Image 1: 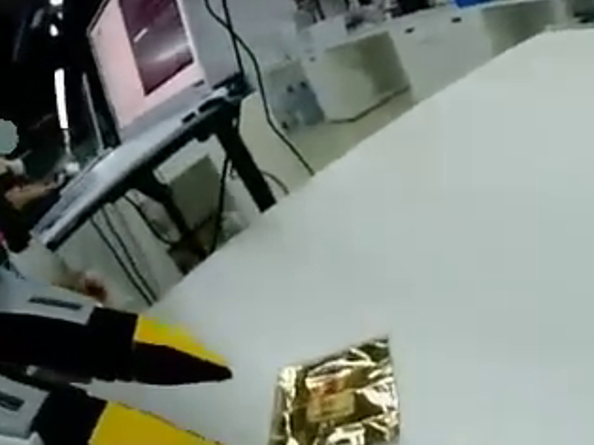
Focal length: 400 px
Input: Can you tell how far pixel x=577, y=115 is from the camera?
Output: 307 mm.
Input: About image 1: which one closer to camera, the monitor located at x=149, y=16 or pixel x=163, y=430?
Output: Pixel x=163, y=430.
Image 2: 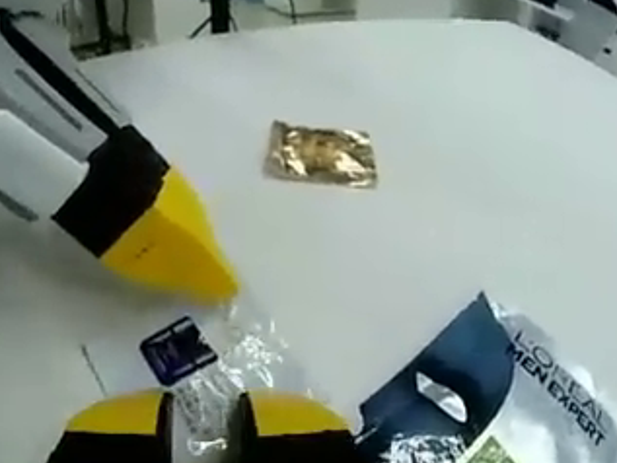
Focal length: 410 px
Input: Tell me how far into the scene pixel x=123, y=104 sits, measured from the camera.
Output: 273 mm.
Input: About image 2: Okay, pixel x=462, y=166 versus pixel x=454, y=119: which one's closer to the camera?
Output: Pixel x=462, y=166.
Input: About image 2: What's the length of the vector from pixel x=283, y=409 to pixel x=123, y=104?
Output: 259 mm.
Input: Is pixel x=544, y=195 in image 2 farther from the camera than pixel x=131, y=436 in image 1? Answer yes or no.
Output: Yes.
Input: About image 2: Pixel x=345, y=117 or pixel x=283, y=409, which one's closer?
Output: Pixel x=283, y=409.
